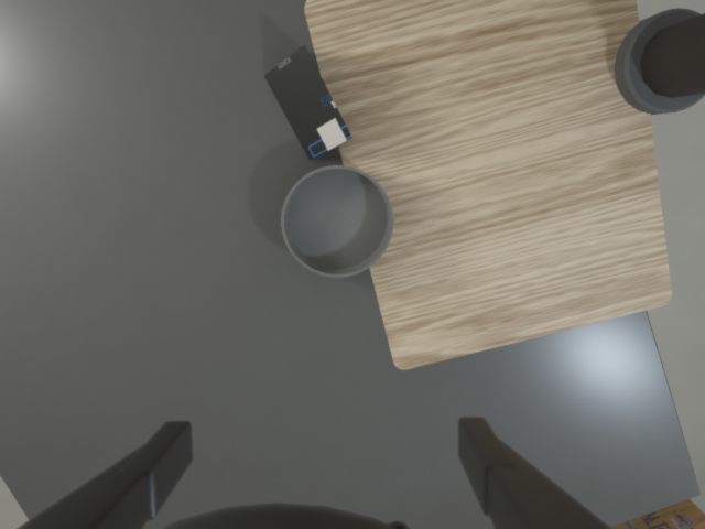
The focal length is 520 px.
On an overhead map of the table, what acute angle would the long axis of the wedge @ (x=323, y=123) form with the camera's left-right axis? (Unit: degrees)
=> 62
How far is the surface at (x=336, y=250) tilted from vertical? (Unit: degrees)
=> 90
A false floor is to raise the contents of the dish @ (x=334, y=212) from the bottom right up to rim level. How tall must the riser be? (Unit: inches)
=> 0.9
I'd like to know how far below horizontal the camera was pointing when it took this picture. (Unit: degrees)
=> 77
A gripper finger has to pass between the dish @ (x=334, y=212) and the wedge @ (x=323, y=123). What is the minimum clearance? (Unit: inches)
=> 0.4
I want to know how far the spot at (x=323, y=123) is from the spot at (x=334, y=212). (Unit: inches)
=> 3.3
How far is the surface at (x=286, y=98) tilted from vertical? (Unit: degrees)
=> 52
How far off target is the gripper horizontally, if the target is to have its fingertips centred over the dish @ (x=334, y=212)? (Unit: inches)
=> 0.9
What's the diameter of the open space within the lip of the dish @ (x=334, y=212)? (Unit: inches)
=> 3.9
